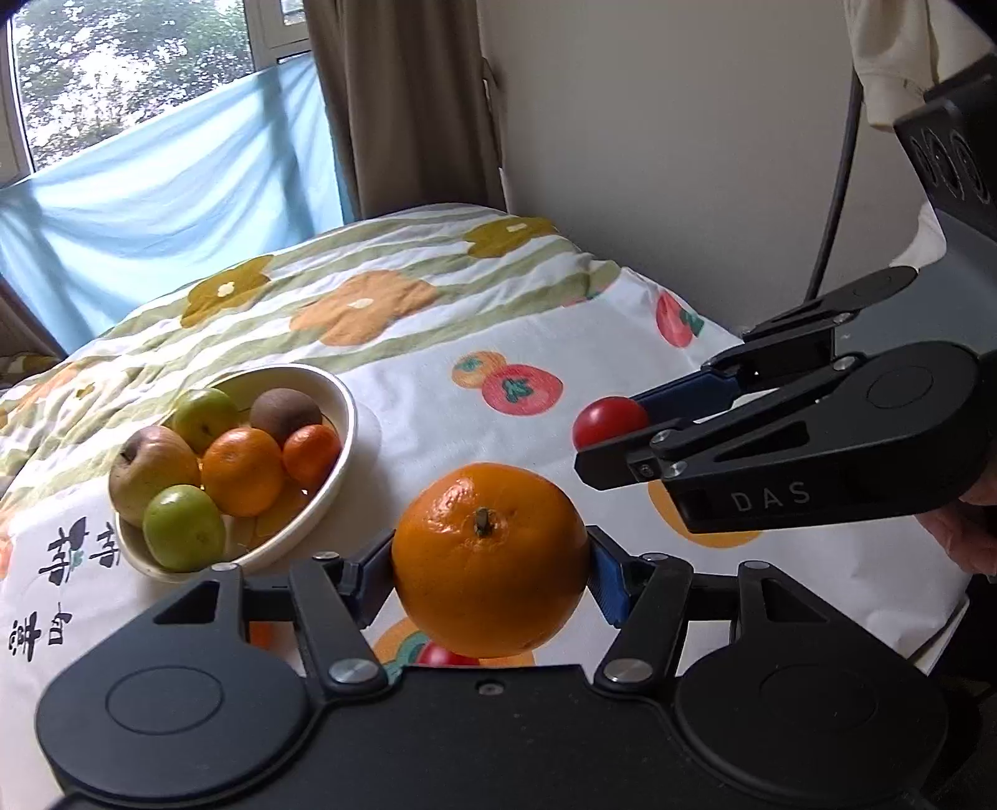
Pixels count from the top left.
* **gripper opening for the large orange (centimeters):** 6
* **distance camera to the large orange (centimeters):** 11
